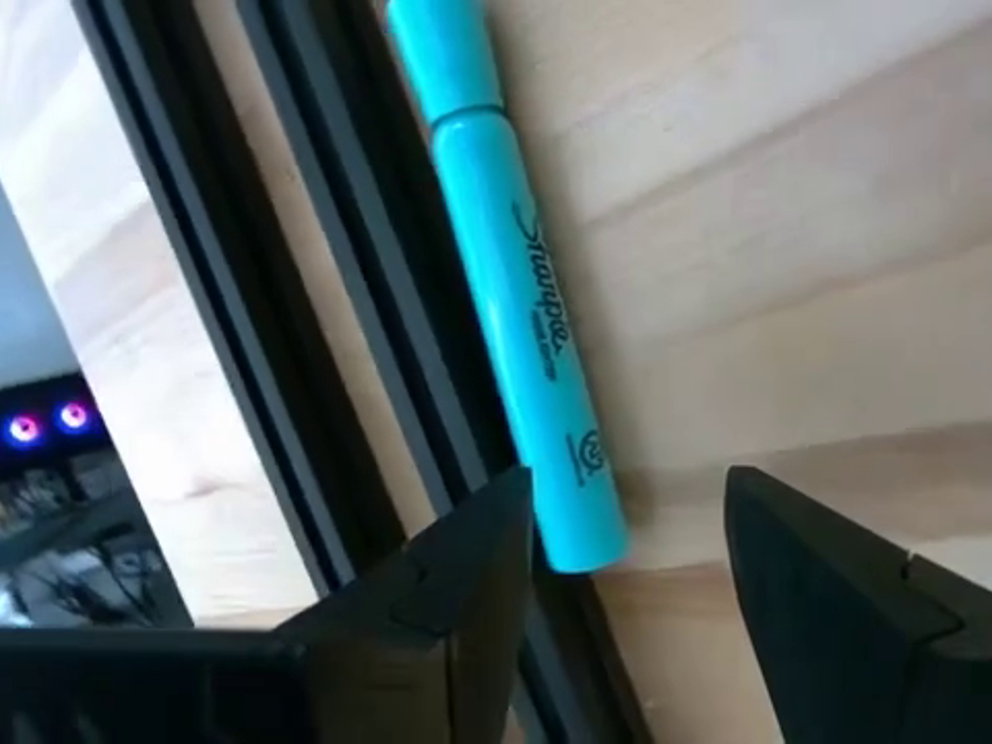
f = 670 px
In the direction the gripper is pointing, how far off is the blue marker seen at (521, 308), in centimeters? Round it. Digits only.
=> 3
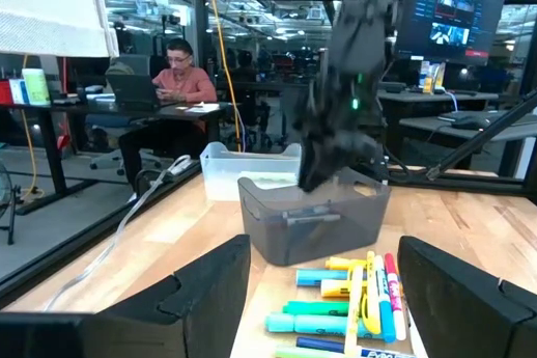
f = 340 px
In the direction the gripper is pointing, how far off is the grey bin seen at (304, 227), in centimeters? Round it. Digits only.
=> 28
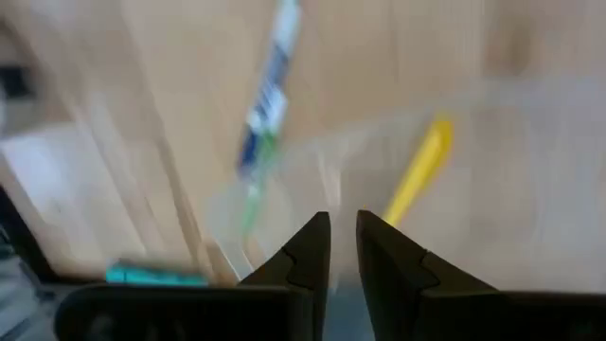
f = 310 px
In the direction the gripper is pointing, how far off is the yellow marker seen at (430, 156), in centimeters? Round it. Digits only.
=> 11
